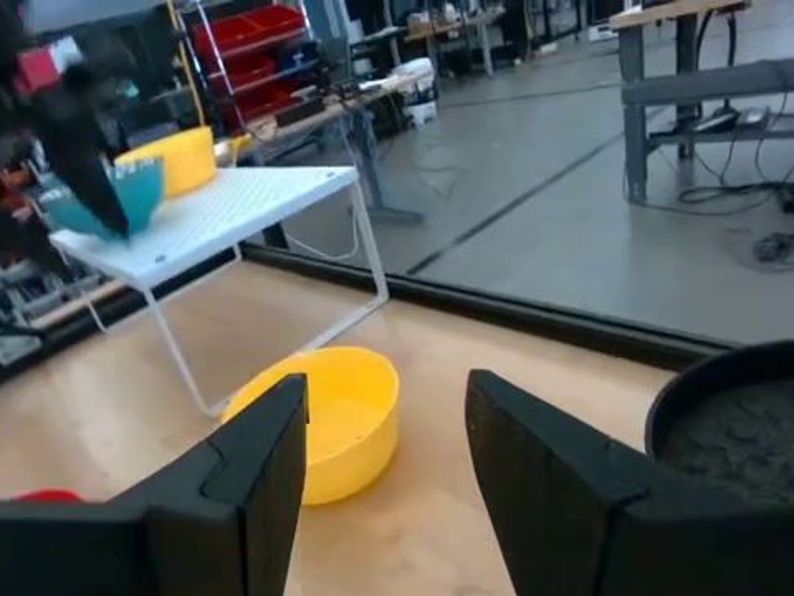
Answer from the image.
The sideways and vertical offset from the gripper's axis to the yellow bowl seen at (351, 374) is 0.4 centimeters right and 13.0 centimeters down.
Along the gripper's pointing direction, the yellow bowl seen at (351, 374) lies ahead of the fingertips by 24.8 centimeters.
